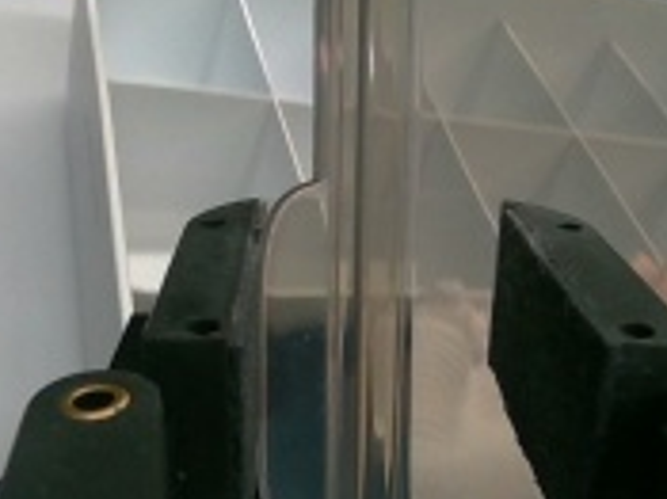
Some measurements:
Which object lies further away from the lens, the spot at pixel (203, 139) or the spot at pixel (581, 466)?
The spot at pixel (203, 139).
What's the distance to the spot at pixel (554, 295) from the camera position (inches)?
3.3 inches.
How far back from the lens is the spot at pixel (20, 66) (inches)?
12.6 inches.
